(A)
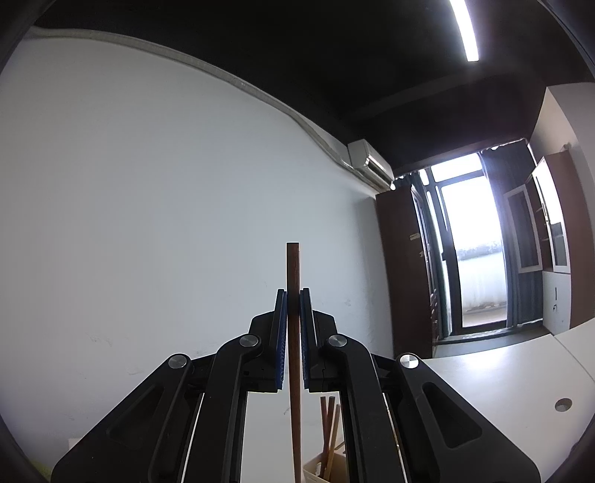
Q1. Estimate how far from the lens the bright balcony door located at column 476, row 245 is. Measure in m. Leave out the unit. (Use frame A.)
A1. 2.17

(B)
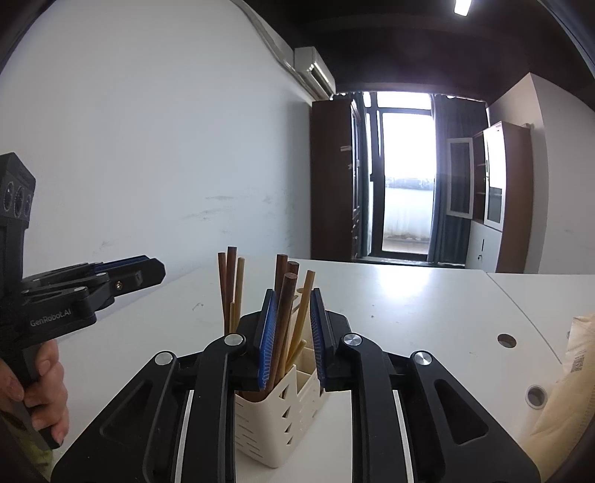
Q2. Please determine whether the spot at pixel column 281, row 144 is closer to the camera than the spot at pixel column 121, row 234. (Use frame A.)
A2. No

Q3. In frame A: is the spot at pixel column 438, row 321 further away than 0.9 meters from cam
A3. Yes

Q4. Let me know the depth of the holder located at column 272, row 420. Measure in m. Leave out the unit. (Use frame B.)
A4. 0.14

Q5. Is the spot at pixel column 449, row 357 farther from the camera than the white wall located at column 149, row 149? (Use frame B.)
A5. No

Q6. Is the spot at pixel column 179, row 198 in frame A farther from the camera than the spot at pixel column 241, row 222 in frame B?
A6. No

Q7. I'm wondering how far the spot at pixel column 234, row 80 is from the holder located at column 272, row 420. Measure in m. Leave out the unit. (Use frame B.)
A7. 1.29

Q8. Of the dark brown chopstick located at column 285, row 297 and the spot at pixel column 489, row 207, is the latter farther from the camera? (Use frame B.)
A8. Yes

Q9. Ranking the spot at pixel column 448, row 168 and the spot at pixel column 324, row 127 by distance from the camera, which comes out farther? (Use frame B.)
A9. spot at pixel column 448, row 168

